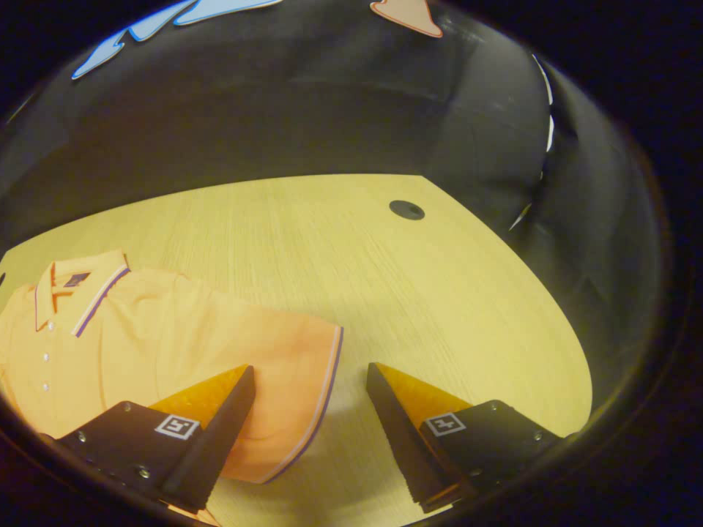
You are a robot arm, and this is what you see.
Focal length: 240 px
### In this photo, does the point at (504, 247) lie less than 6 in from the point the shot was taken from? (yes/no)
No

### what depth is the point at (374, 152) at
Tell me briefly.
Relative to the camera, the point at (374, 152) sits at a depth of 362 mm.

